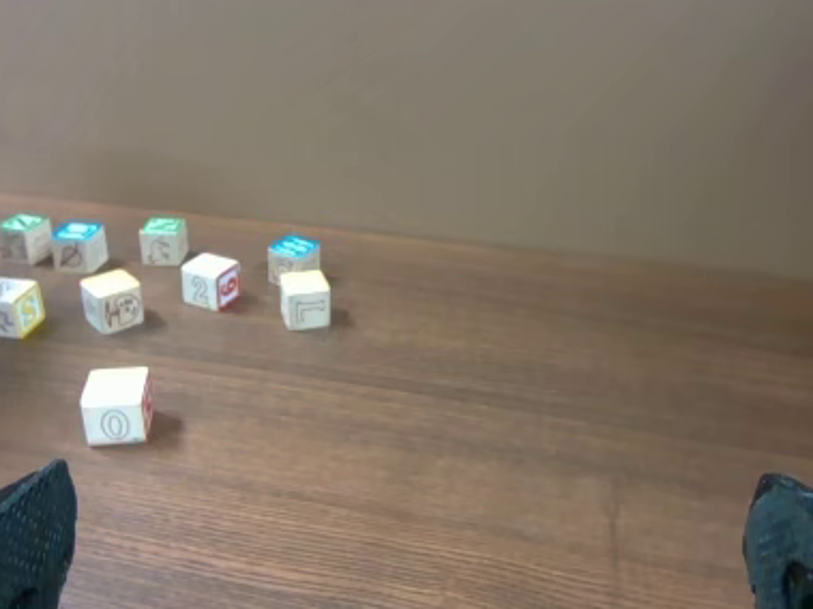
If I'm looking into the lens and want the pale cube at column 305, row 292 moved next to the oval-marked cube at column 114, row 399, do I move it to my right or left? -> right
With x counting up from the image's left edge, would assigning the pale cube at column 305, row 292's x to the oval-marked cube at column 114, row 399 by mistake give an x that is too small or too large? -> too large
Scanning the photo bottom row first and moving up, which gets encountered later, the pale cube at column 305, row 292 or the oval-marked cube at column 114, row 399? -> the pale cube
